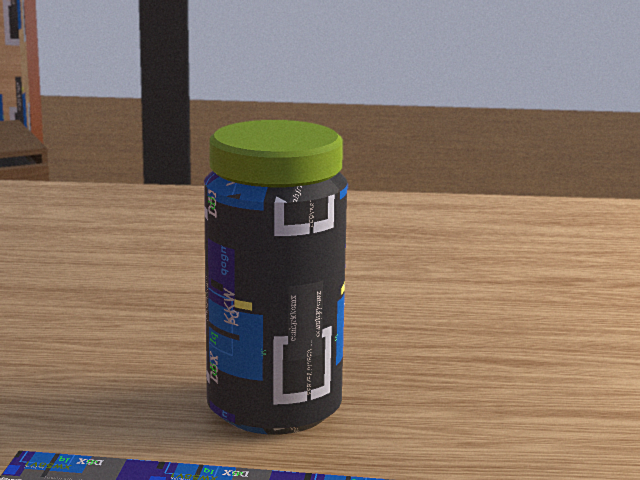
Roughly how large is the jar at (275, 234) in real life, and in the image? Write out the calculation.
Actual span: about 13.4 cm
Opposite edges: (275, 120), (275, 434)
Apparent span = 434 - 120 = 314 px
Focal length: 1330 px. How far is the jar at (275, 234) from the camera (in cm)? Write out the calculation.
Depth = focal length * actual span / apparent span = 1330 * 13.4 / 314 = 56.8 cm
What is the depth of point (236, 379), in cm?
56.2
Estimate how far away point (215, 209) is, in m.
0.545
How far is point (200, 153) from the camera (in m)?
4.231
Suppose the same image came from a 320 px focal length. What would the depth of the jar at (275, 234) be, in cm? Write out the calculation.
Depth = focal length * actual span / apparent span = 320 * 13.4 / 314 = 13.7 cm
